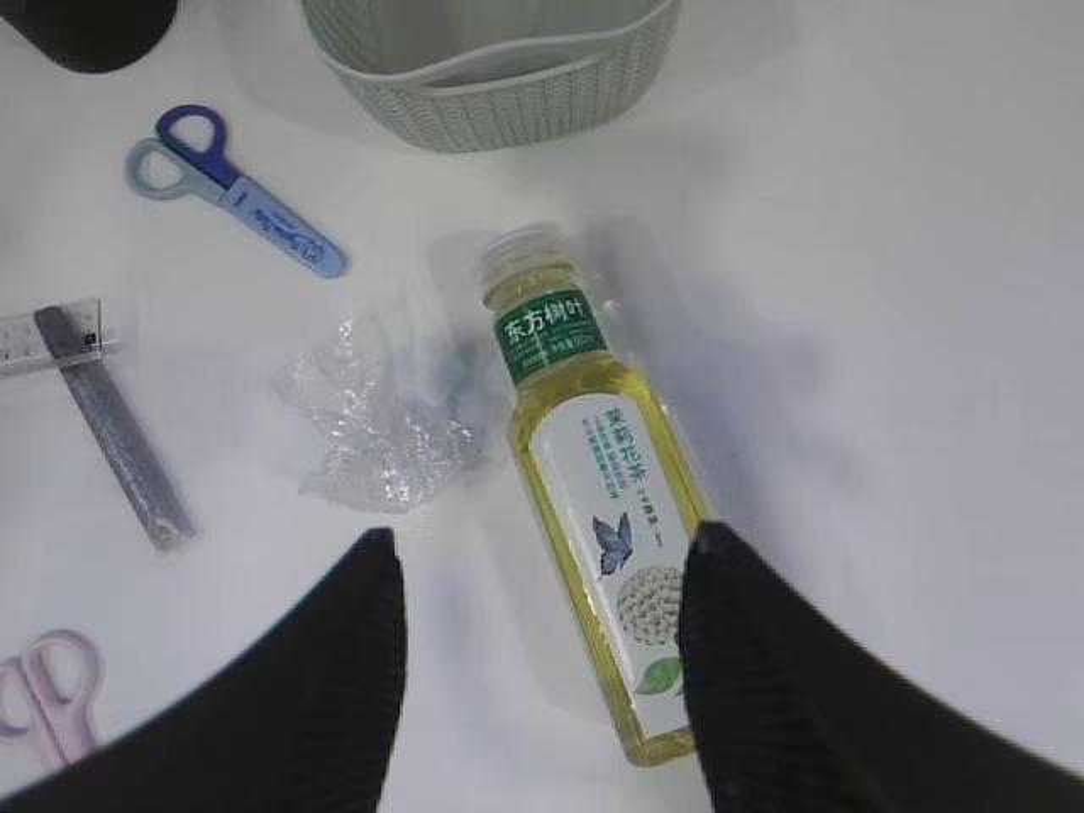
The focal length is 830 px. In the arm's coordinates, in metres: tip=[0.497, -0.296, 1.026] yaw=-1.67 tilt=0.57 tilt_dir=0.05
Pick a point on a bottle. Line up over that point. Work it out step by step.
Bottle: at (593, 508)
Where the gripper would land: (578, 514)
Error right in the image ≈ 0.005 m
Error up in the image ≈ 0.002 m
Image right, in the arm's axes = (cos(yaw), sin(yaw)) = (cos(-1.67), sin(-1.67)) = (-0.099, -0.995)
Image up, in the arm's axes = (-sin(yaw), cos(yaw)) = (0.995, -0.099)
Move = error right × image right + error up × image up = 0.005 × (-0.099, -0.995) + 0.002 × (0.995, -0.099) = (0.001, -0.005) m
New position = tip + move = (0.497, -0.296) + (0.001, -0.005) = (0.498, -0.301) m
Distance to move = √(0.001² + (-0.005)²) = 0.005 m
Lined up already (within 0.02 m)? 0.005 < 0.02, so yes
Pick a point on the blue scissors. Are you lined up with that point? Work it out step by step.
Blue scissors: at (239, 190)
Where the gripper would land: (578, 514)
Error right in the image ≈ -0.161 m
Error up in the image ≈ 0.152 m
Image right, in the arm's axes = (cos(yaw), sin(yaw)) = (cos(-1.67), sin(-1.67)) = (-0.099, -0.995)
Image up, in the arm's axes = (-sin(yaw), cos(yaw)) = (0.995, -0.099)
Move = error right × image right + error up × image up = -0.161 × (-0.099, -0.995) + 0.152 × (0.995, -0.099) = (0.167, 0.145) m
New position = tip + move = (0.497, -0.296) + (0.167, 0.145) = (0.664, -0.151) m
Distance to move = √(0.167² + 0.145²) = 0.221 m
Lined up (within 0.02 m)? 0.221 ≥ 0.02, so no
